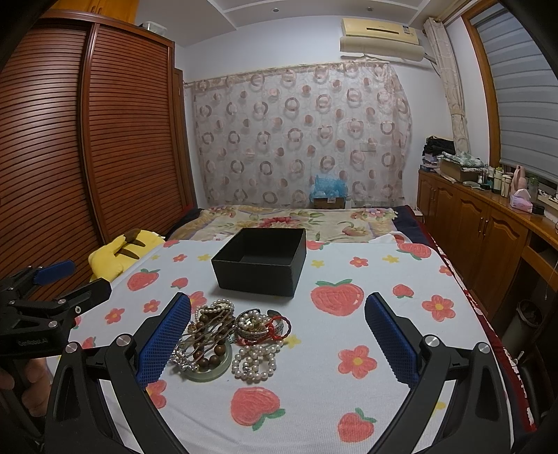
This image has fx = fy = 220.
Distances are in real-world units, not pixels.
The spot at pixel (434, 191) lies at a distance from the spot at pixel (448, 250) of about 571 millimetres.
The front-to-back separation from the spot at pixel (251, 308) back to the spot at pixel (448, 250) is 1061 millimetres.
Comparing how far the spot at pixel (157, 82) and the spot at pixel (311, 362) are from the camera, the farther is the spot at pixel (157, 82).
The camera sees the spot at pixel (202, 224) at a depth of 1291 millimetres.
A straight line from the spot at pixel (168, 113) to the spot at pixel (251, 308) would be 1425 millimetres long.
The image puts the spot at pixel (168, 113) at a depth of 1128 millimetres.
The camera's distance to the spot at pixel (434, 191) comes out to 1560 millimetres.
